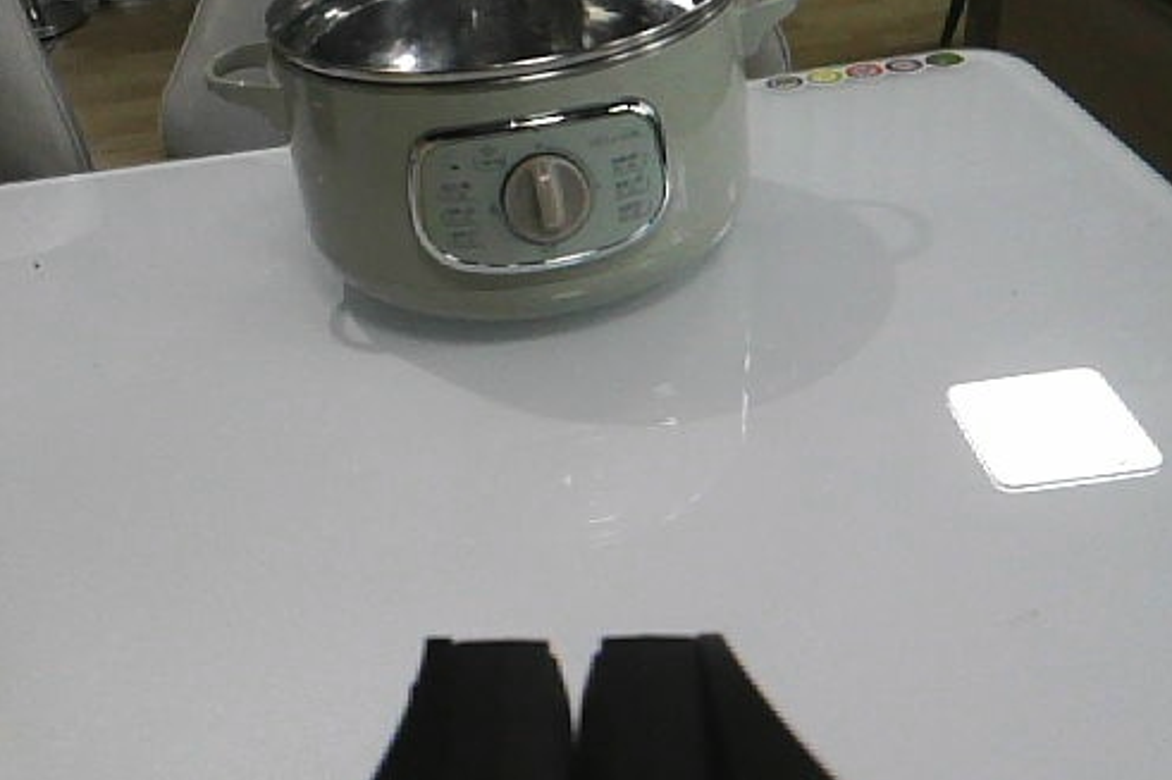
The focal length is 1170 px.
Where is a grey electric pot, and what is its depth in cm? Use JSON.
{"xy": [504, 91], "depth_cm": 51.0}
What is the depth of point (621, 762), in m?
0.097
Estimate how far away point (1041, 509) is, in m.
0.458
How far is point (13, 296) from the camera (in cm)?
68.8
